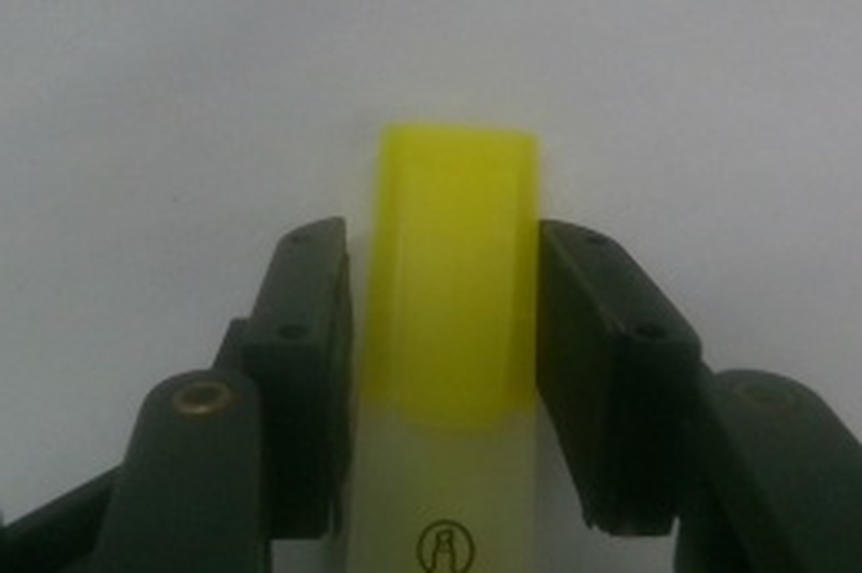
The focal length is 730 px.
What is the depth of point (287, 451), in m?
0.075
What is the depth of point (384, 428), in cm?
8.9
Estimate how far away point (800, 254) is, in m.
0.115
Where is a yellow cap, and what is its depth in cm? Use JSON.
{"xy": [447, 354], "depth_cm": 9.0}
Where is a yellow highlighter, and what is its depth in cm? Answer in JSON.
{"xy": [444, 454], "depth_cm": 8.8}
